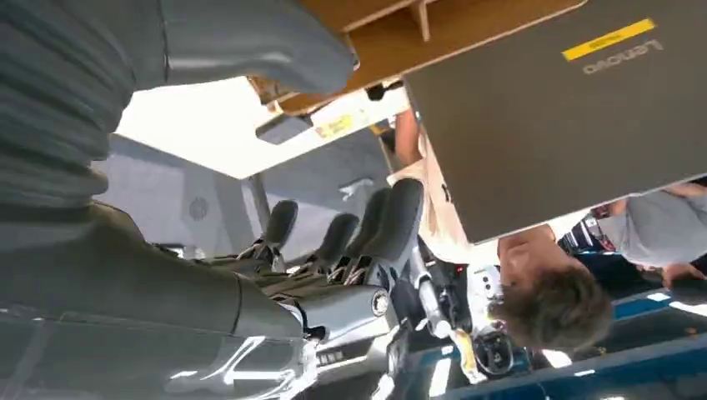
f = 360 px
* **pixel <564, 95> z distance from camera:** 31.8cm.
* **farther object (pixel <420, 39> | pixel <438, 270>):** Pixel <438, 270>.
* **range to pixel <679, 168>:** 26.8cm.
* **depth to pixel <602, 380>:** 330.7cm.
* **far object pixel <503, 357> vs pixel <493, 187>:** Pixel <503, 357>.
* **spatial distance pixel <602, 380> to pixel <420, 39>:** 421.5cm.
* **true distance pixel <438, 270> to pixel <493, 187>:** 178.9cm.
